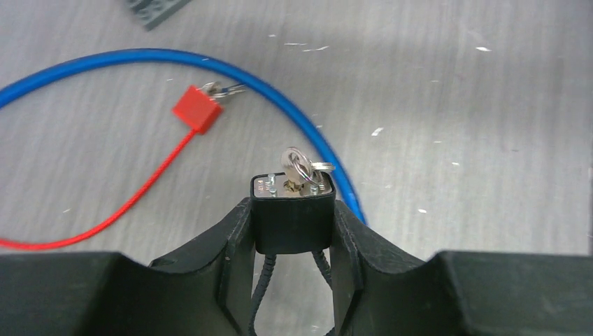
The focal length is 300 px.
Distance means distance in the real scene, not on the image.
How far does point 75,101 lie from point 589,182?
46.5cm

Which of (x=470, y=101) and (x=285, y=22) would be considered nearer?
(x=470, y=101)

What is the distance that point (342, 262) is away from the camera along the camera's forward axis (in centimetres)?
9.3

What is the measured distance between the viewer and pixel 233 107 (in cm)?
28.1

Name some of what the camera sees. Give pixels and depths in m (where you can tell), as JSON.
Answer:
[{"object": "thin red cable", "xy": [133, 203]}, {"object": "black padlock", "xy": [291, 225], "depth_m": 0.121}, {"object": "silver key", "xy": [294, 162], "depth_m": 0.119}, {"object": "red padlock", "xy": [198, 109], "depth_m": 0.263}]

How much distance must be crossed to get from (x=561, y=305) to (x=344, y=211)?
3.60 inches

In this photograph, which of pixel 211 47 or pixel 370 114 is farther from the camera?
pixel 211 47

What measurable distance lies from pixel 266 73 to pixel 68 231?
0.231m

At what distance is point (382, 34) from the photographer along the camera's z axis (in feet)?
0.927

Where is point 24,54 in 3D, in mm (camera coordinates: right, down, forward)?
(-284, -119, 313)

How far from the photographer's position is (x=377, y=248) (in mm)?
85

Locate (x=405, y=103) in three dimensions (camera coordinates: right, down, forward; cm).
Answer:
(9.7, -5.7, 26.7)

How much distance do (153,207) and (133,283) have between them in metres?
0.252

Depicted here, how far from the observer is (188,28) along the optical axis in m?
0.302

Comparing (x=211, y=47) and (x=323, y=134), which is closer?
(x=323, y=134)

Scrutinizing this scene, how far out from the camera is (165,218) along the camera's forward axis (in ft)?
0.871

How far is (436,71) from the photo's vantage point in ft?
0.889

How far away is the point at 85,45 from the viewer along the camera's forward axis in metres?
0.309
